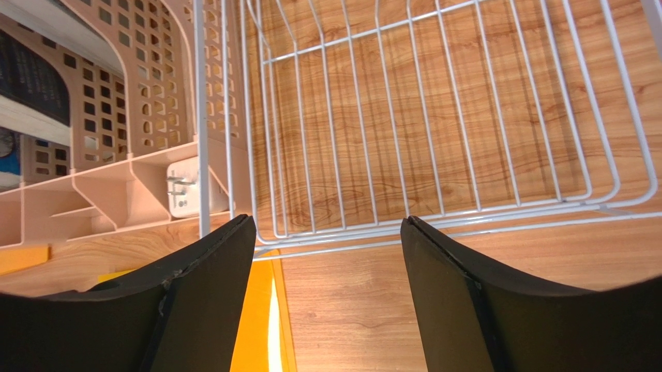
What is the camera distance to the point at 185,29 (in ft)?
1.012

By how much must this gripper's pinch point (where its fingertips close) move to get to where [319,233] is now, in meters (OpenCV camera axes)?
(-0.006, 0.033, 0.196)

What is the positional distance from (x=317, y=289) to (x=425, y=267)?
24.5 cm

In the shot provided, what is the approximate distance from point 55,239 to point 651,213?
59.1cm

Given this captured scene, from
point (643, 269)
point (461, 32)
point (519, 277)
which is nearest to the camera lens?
point (519, 277)

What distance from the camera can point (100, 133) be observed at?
0.383 m

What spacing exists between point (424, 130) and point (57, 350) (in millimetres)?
314

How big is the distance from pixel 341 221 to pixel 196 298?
0.257m

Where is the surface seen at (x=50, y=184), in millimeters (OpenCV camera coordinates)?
(-304, 0, 364)

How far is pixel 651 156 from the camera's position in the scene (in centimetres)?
26.2

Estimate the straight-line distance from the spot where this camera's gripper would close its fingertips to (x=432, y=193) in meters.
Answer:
0.192

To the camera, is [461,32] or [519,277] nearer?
[519,277]

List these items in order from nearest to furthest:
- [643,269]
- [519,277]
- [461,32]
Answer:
[519,277] < [643,269] < [461,32]

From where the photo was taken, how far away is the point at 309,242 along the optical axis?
34.3cm

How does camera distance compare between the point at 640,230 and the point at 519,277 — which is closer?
the point at 519,277

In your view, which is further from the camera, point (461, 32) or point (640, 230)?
point (461, 32)

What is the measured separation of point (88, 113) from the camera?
1.224ft

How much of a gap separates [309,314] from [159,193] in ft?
0.655

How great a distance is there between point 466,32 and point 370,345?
315mm

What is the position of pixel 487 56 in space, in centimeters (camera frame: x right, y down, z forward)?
(14.9, -11.8, 30.5)

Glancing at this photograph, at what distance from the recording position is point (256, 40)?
392mm

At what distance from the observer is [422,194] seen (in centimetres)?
31.6

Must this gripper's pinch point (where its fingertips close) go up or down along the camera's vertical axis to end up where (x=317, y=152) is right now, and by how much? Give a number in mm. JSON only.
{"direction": "up", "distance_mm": 52}

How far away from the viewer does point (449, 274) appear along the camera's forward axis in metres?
0.090

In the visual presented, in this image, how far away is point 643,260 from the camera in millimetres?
258

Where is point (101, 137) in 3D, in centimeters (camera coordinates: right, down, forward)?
(-26.1, -5.5, 38.4)

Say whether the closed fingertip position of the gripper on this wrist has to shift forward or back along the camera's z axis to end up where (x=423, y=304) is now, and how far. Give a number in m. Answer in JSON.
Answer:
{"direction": "back", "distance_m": 0.034}
